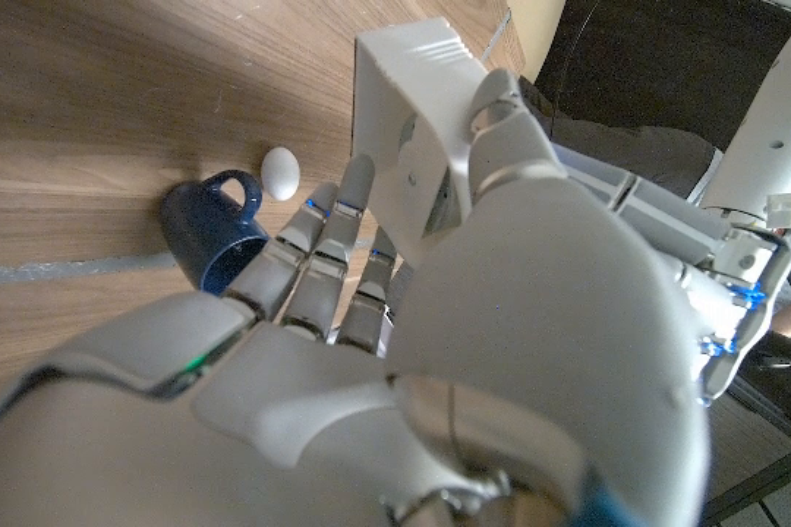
Operator: Jaw opening for the ball?
A: 27 mm B: 43 mm
Robot: B: 43 mm
Operator: Need depth of the ball from the camera.
A: 587 mm B: 376 mm
Robot: B: 376 mm
Operator: Estimate the true distance between the ball seen at column 280, row 163 and the dark blue mug seen at column 216, row 236.
A: 127 mm B: 490 mm C: 312 mm D: 199 mm
Robot: A: 127 mm
